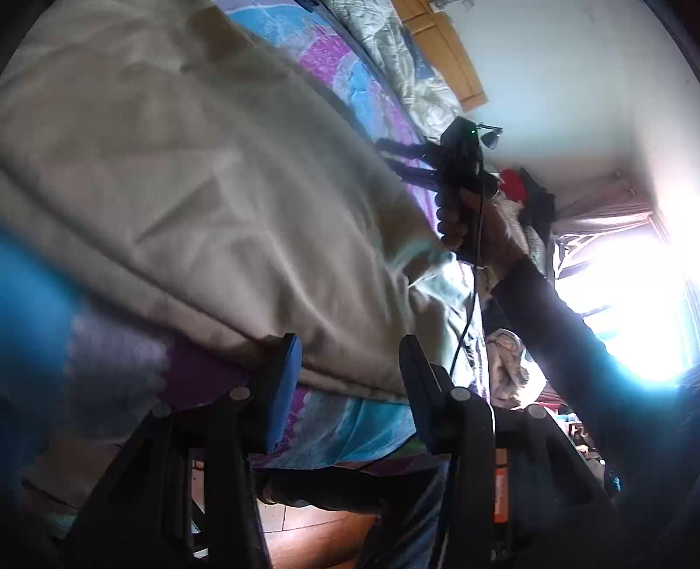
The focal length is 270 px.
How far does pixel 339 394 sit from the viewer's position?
6.08 inches

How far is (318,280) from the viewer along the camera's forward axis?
0.159m

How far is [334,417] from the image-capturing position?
0.487ft

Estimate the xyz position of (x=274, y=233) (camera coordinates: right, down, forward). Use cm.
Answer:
(-3.8, -2.4, 13.9)

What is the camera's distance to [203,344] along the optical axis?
92 millimetres

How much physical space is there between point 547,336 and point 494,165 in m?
1.895

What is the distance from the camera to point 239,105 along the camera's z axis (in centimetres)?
13.9

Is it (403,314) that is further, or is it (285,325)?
(403,314)

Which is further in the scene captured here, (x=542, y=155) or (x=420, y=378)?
(x=542, y=155)

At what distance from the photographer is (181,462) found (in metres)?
0.055

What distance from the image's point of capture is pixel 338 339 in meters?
0.153

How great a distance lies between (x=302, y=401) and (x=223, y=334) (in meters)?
0.061

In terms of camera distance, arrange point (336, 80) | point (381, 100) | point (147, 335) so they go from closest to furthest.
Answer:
point (147, 335) → point (336, 80) → point (381, 100)

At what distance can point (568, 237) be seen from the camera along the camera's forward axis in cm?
138.8

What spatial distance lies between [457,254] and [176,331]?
32.6 centimetres

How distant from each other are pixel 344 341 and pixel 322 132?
0.170 meters

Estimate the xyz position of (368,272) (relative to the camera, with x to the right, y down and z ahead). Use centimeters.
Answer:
(1.7, -0.5, 20.7)

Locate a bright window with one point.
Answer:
(634, 306)
